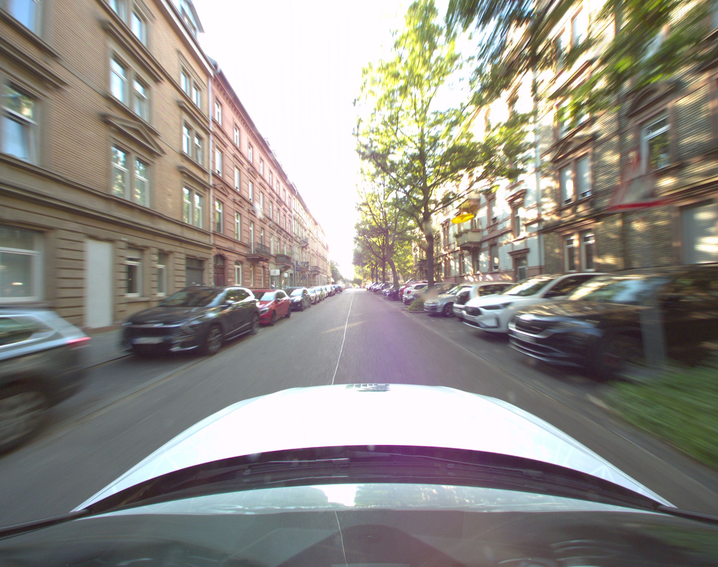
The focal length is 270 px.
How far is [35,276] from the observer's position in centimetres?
781

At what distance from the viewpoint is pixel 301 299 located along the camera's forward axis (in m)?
17.0

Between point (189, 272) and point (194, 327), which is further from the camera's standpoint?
point (189, 272)

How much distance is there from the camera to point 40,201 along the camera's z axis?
7.39 metres

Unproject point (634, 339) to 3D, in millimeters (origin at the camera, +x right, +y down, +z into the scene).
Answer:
(3725, 783, 3699)

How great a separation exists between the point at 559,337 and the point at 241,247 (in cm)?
2143

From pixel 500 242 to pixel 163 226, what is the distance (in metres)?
21.3

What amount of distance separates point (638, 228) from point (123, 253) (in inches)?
778

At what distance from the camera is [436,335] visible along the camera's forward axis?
7.87 meters

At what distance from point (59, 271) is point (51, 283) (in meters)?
0.38

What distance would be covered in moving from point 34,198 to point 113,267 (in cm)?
311

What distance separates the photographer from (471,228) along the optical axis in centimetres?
2269

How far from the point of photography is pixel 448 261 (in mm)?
31786

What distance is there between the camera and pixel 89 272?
9.00 meters

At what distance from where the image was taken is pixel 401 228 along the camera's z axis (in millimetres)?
26569

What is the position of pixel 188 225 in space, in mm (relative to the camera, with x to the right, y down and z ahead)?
(-9213, -2921, 14103)

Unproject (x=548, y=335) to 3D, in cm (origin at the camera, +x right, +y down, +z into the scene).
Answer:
(287, 82, 417)

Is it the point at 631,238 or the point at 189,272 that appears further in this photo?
the point at 189,272

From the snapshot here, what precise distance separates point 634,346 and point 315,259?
57769 mm

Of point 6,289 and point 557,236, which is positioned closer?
point 6,289

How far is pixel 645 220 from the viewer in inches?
401

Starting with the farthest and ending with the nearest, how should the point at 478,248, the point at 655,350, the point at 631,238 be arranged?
the point at 478,248
the point at 631,238
the point at 655,350

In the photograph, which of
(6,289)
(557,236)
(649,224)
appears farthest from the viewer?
(557,236)
